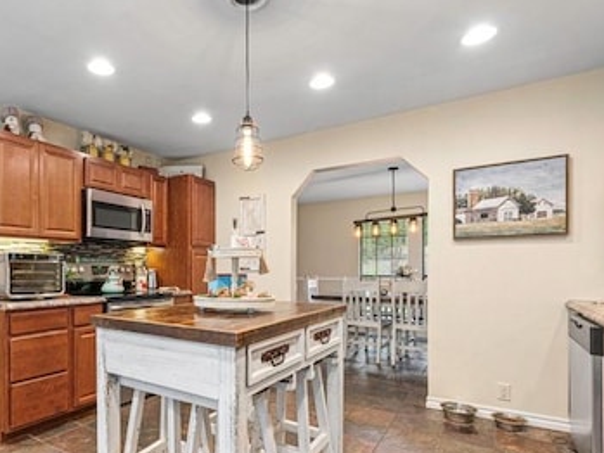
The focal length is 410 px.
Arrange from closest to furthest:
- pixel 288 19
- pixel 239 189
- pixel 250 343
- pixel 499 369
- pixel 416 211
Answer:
pixel 250 343, pixel 288 19, pixel 499 369, pixel 239 189, pixel 416 211

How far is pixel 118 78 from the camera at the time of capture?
2.80 m

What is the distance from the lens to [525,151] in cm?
342

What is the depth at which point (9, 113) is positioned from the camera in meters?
2.87

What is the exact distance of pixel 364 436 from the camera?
2784 mm

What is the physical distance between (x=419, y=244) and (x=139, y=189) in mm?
6012

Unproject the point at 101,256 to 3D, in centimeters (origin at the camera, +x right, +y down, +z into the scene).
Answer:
(-207, 31, 388)

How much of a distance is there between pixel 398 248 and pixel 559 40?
616cm

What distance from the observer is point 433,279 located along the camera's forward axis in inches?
141

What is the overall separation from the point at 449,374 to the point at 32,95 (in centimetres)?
391

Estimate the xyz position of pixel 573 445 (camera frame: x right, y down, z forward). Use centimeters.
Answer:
(164, 139, 279)

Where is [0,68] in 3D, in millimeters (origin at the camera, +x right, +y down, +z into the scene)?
(-1975, -1039, 2486)

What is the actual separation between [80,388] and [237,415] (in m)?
2.23

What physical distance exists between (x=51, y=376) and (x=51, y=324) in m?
0.38

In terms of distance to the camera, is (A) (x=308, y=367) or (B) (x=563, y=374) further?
(B) (x=563, y=374)

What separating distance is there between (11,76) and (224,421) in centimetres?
277

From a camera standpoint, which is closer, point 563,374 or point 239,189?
point 563,374

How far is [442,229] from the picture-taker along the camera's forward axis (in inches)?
142

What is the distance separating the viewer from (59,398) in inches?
101

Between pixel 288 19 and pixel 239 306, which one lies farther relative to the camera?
pixel 288 19

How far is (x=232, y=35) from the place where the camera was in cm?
244

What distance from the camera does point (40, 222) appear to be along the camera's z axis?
2900 millimetres

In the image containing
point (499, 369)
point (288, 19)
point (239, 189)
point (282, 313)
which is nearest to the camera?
point (282, 313)
